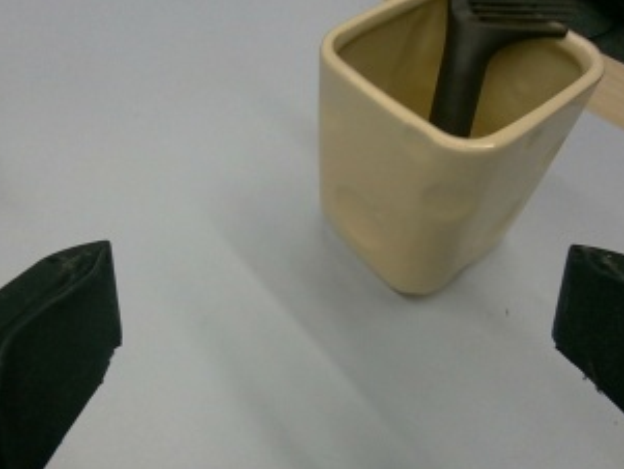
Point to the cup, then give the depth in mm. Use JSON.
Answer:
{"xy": [434, 189], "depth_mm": 155}

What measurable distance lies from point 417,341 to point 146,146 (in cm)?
20.7

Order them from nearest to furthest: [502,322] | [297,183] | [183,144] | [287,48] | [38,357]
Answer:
[38,357], [502,322], [297,183], [183,144], [287,48]

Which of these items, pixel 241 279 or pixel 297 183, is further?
pixel 297 183

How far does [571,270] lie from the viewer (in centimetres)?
8.4

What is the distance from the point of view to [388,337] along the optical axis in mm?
218

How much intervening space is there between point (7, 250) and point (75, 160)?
0.231 feet

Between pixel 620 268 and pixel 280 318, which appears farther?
pixel 280 318

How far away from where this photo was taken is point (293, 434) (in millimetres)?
195

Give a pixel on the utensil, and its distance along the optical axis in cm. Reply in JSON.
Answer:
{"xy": [481, 44], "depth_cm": 17.7}

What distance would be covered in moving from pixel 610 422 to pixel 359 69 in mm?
185

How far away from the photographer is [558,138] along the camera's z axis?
0.170m

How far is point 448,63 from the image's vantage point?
18.7 centimetres

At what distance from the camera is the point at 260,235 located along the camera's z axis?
0.827ft

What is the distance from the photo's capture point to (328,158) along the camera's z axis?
203 mm

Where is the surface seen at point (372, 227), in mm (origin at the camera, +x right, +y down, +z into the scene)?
(27, -3, 202)

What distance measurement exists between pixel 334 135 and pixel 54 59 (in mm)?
282

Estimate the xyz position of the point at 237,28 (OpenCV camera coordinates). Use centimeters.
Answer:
(-6.1, -16.8, 36.3)

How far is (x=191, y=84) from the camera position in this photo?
0.325 meters
